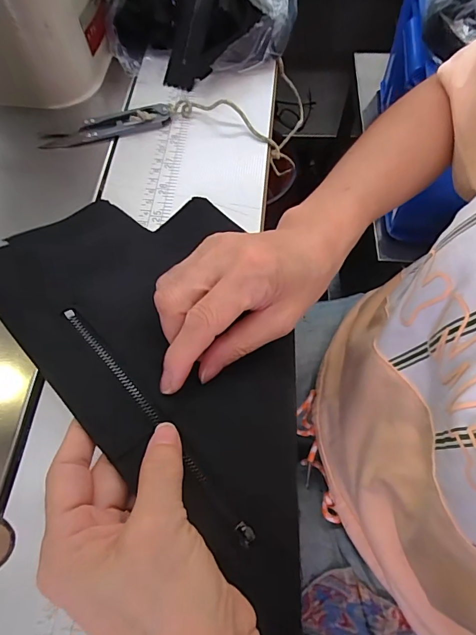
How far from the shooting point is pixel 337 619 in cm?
35.5

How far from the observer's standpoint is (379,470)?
27.4 cm

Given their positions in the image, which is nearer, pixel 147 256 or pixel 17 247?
pixel 17 247

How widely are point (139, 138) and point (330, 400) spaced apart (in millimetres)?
276

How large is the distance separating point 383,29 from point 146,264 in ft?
4.707

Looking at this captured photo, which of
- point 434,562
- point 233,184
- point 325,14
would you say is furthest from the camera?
point 325,14

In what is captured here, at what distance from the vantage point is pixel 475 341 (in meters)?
0.186

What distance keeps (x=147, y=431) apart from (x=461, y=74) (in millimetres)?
318

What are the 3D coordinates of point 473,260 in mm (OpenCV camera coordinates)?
(113, -27, 193)

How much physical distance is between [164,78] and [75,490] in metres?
0.325

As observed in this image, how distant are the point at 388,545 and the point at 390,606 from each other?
101 millimetres

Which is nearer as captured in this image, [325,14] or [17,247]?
[17,247]

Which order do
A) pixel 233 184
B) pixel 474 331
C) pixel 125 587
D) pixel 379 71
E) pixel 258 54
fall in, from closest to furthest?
pixel 125 587, pixel 474 331, pixel 233 184, pixel 258 54, pixel 379 71

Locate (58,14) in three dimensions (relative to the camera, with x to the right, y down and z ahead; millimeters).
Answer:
(-131, -220, 291)

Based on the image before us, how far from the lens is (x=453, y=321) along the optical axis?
0.658 ft

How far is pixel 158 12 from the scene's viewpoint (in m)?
0.340

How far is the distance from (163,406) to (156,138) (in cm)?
22.0

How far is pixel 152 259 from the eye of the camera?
27.0cm

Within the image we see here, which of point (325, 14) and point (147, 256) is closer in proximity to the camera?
point (147, 256)

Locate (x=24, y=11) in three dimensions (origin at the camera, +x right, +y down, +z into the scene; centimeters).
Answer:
(-14.5, -20.8, 27.2)

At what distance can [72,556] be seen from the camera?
15.1cm

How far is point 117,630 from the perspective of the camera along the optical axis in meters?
0.136

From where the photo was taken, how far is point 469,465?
17.5 centimetres
